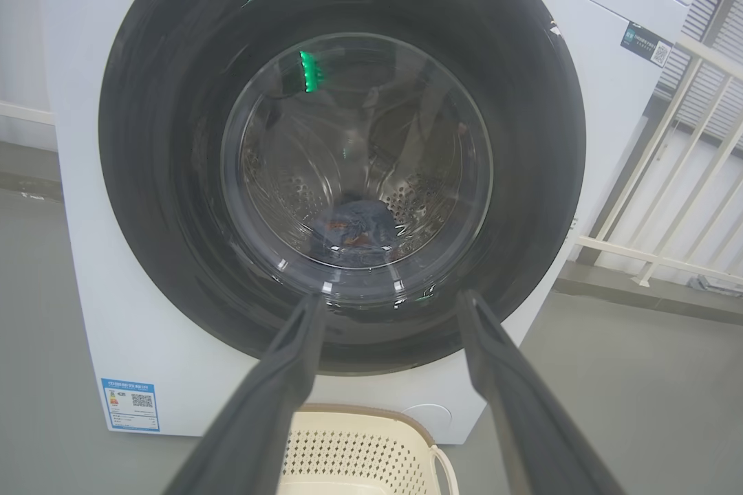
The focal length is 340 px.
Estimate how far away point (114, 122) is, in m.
0.27
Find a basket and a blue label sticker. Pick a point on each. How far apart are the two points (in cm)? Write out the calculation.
Basket: at (362, 451), depth ≈ 52.6 cm
Blue label sticker: at (130, 397), depth ≈ 44.9 cm
Difference in the image plane ≈ 33.5 cm
Depth difference = 52.6 − 44.9 = 7.7 cm
Straight-line distance = √(difference in the image plane² + depth difference²) = √(33.5² + 7.7²) = 34.4 cm
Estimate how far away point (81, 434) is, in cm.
47.7
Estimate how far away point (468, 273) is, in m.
0.42
